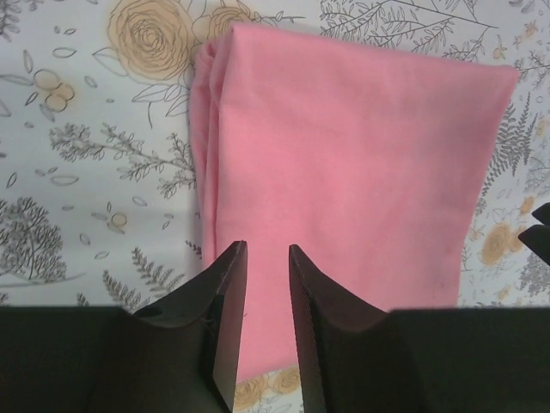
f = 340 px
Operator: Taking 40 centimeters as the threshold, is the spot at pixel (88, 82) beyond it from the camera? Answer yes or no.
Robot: No
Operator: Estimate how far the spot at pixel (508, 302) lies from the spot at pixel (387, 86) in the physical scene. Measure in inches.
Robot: Roughly 13.6 inches
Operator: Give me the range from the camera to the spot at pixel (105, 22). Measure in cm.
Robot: Roughly 15.1 centimeters
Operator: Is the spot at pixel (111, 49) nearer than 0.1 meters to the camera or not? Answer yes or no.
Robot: No
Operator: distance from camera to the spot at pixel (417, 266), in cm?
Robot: Roughly 26.4 centimeters
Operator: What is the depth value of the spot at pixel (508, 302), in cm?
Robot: Roughly 39.5 centimeters
